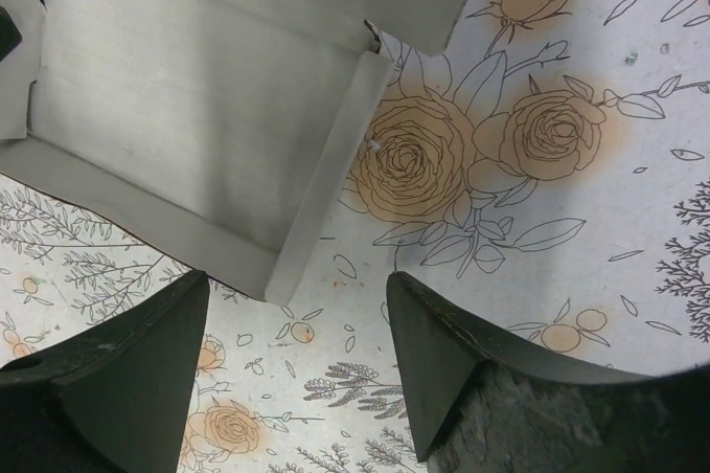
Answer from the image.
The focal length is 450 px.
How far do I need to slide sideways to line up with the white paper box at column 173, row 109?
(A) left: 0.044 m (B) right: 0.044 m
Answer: A
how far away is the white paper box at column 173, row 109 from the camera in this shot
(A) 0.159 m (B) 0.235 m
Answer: A
